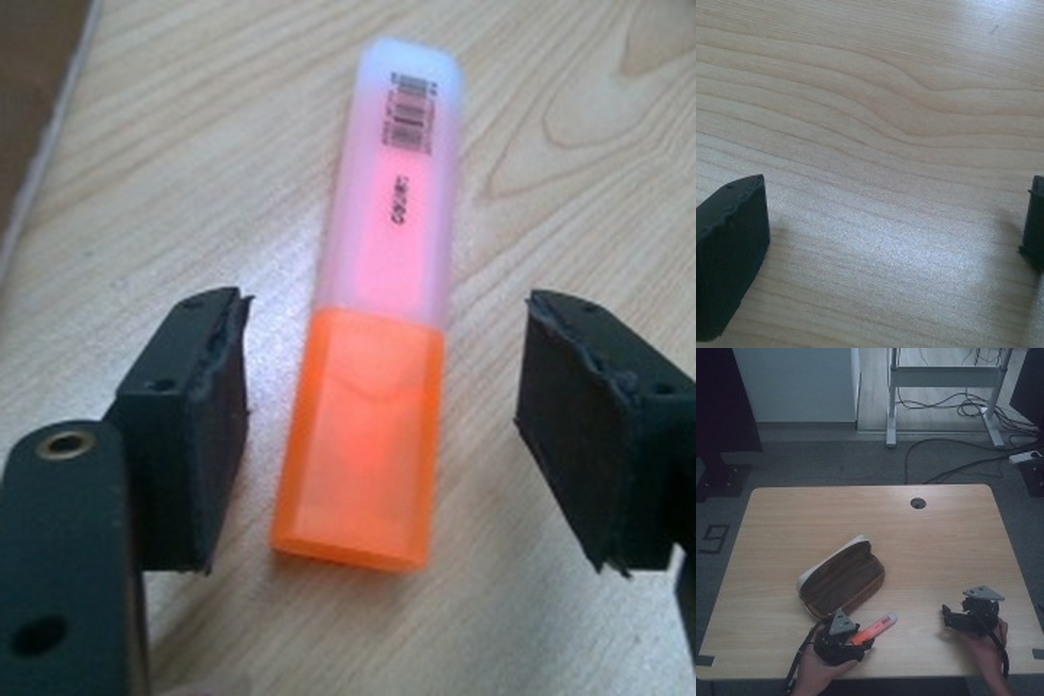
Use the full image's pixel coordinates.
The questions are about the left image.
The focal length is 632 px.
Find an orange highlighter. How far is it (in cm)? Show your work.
Pixel: (384, 306)
Opposite edges: (315, 292), (443, 316)
Size in the image = √((443 - 315)² + (316 - 292)²) = 130 px
Real size ≈ 2.4 cm
Depth = focal length · real size / size in the image = 632 · 2.4 / 130 = 11.7 cm
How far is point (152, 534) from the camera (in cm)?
7.7
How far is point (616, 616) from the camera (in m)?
0.11
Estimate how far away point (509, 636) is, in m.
0.11
